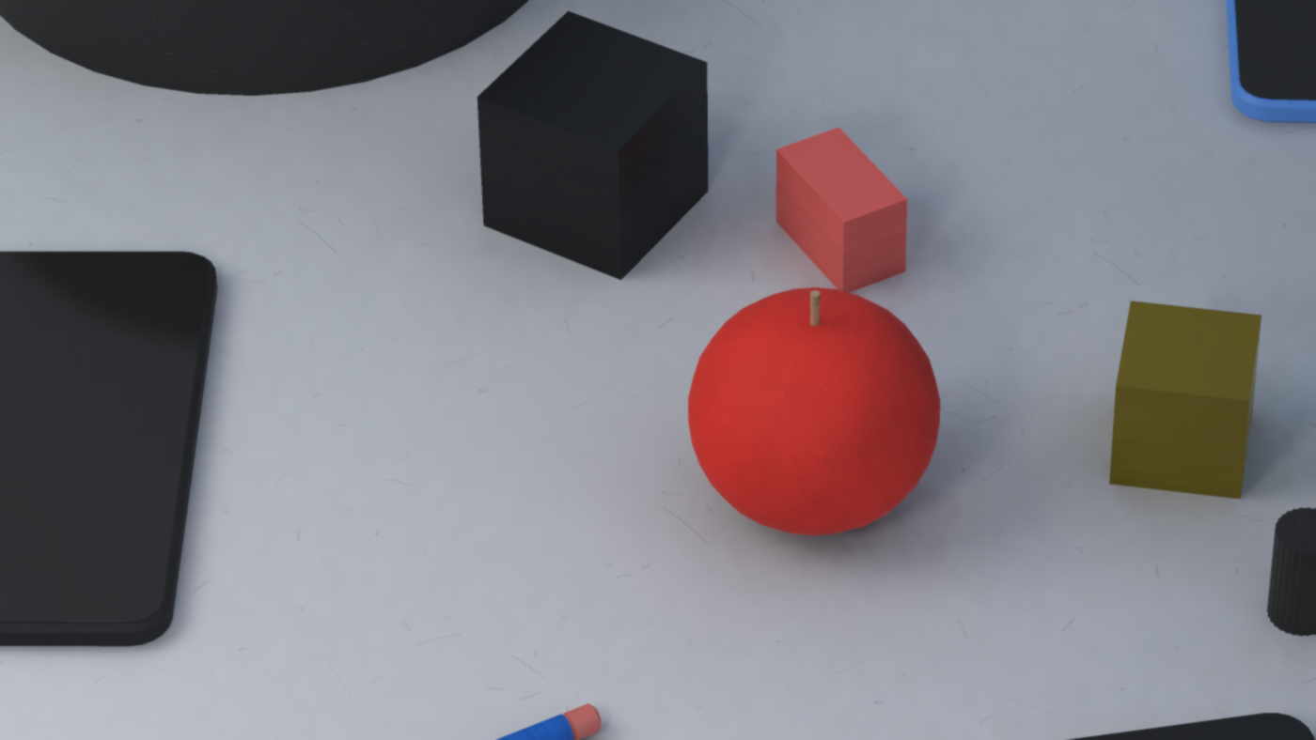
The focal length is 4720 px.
Question: How far is the cube at (594, 144) from the block at (1184, 399)?
Options: 10 centimetres | 18 centimetres | 5 centimetres
Answer: 18 centimetres

Question: What's the depth to the cube at (594, 144)?
Options: 131 centimetres | 60 centimetres
Answer: 131 centimetres

Question: What depth does the camera see the block at (1184, 399) at?
Options: 202 centimetres | 125 centimetres
Answer: 125 centimetres

Question: Is the spot at pixel (136, 273) less than 200 centimetres away from where the picture was taken?
Options: Yes | No
Answer: Yes

Question: i need the depth for the spot at pixel (4, 499)
Options: 247 centimetres | 65 centimetres | 126 centimetres
Answer: 126 centimetres

Question: In the actual world, the spot at pixel (580, 208) is how far from the spot at pixel (488, 236)?
Options: 2 centimetres | 4 centimetres
Answer: 4 centimetres

Question: How far into the scene is the spot at pixel (580, 208), counting from the camera?
Options: 623 centimetres | 223 centimetres | 133 centimetres | 373 centimetres
Answer: 133 centimetres

Question: How far into the scene is the spot at pixel (901, 346), counting from the camera?
Options: 124 centimetres | 80 centimetres
Answer: 124 centimetres

